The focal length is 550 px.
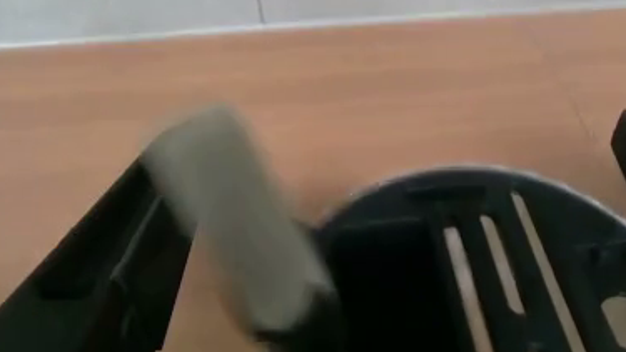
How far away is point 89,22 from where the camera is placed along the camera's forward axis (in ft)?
2.043

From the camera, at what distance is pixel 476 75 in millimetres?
533

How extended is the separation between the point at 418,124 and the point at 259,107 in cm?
15.0

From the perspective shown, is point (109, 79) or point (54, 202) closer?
point (54, 202)

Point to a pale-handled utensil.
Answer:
(237, 241)

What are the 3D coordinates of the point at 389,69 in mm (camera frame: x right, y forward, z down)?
(80, 546, -111)

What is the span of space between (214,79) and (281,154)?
129 mm

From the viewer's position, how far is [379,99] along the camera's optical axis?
514 mm

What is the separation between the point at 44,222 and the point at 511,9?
1.747 feet

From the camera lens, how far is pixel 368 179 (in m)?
0.446

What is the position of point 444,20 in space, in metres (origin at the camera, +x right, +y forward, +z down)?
(0.154, 0.605, -0.182)

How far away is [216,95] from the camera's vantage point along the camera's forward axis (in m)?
0.526

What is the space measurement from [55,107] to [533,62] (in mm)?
479

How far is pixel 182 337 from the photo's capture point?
362 mm

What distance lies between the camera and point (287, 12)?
0.615 m

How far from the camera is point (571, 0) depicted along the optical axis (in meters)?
0.606

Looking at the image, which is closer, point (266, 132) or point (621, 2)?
point (266, 132)
